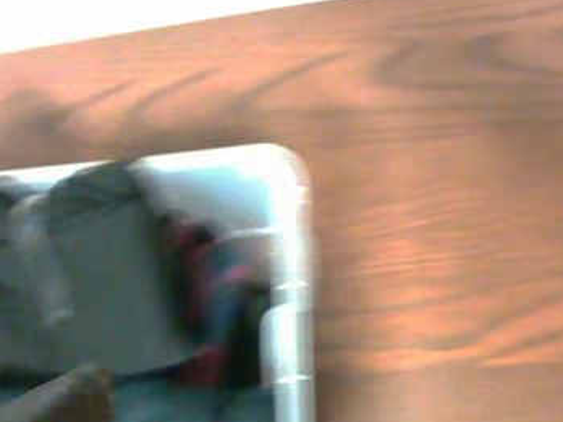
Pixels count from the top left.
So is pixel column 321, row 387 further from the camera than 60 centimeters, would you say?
No
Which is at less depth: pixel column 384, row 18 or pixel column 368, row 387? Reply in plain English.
Pixel column 368, row 387 is the nearer one.
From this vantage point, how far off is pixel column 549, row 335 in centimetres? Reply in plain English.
Its depth is about 37.2 centimeters.
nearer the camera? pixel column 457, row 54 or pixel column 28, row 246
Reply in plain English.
The nearer one is pixel column 28, row 246.
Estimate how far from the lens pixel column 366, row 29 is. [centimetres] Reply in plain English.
It's 48.9 centimeters away.
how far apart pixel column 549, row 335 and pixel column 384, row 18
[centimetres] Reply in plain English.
31.7 centimeters or so.
